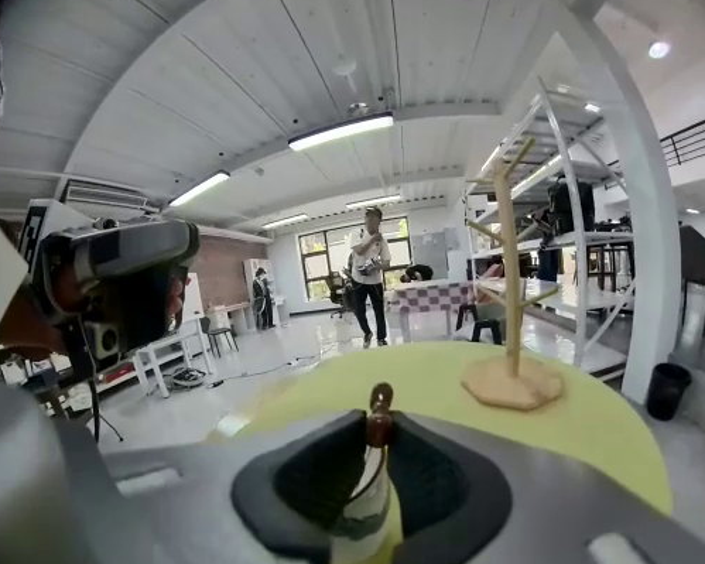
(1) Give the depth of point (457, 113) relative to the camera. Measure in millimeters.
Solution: 2131 millimeters
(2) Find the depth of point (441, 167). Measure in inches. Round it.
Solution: 154 inches
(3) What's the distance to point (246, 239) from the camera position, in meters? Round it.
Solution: 5.55 meters
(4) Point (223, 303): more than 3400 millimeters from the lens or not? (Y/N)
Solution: Y
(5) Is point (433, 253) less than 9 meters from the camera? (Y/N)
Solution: Y
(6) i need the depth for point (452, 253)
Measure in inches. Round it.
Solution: 212 inches
